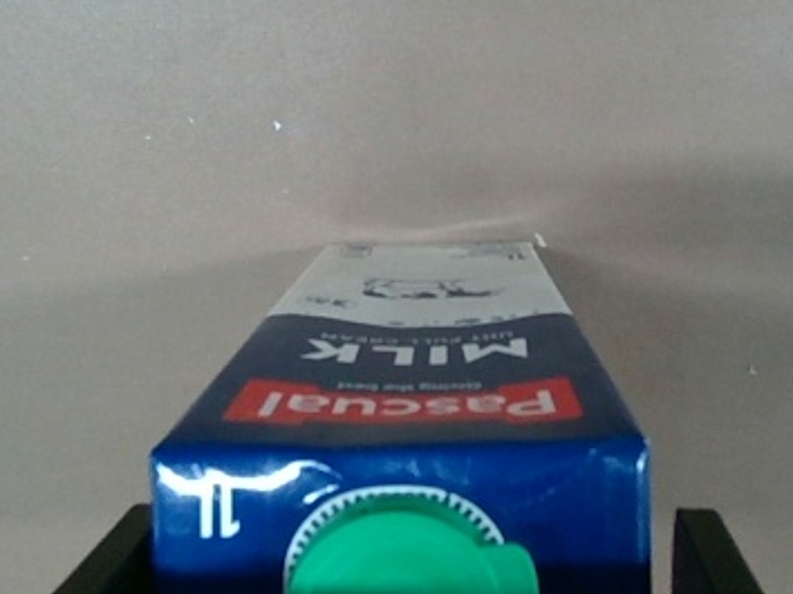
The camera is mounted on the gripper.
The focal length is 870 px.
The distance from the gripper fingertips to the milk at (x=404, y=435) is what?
About 4.8 centimetres.
